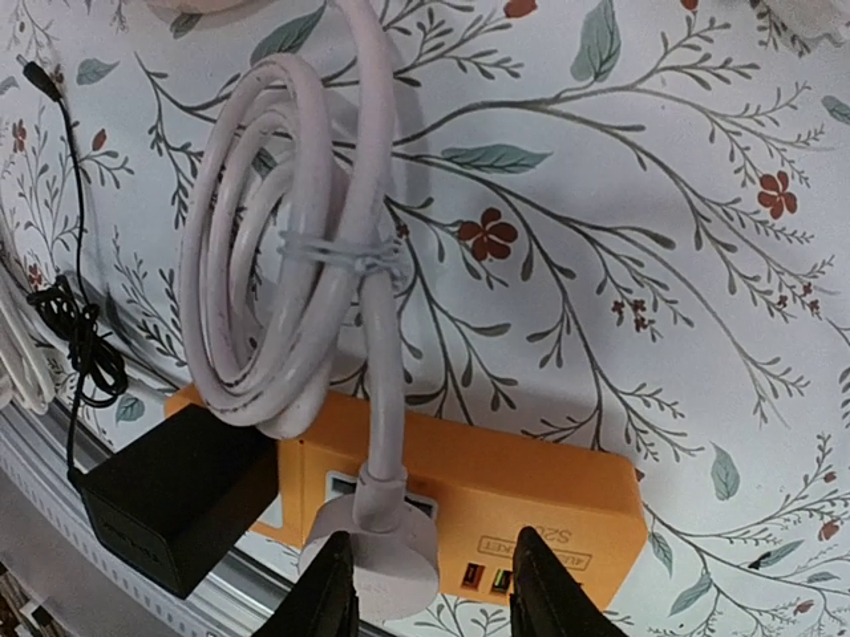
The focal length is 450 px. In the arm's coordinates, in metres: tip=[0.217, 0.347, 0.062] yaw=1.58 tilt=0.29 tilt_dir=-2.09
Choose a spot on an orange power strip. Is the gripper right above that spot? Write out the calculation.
Orange power strip: at (488, 483)
Spot straight below the gripper: (440, 527)
Gap right in the picture ≈ 0.009 m
Gap up in the picture ≈ 0.001 m
Picture right, in the arm's axes = (cos(yaw), sin(yaw)) = (cos(1.58), sin(1.58)) = (-0.009, 1.000)
Picture up, in the arm's axes = (-sin(yaw), cos(yaw)) = (-1.000, -0.009)
Move = gap right × picture right + gap up × picture up = 0.009 × (-0.009, 1.000) + 0.001 × (-1.000, -0.009) = (-0.001, 0.009) m
Goal = tip + move = (0.217, 0.347) + (-0.001, 0.009) = (0.216, 0.356) m
Distance to move = √((-0.001)² + 0.009²) = 0.009 m
Lined up (within 0.02 m)? 0.009 < 0.02, so yes
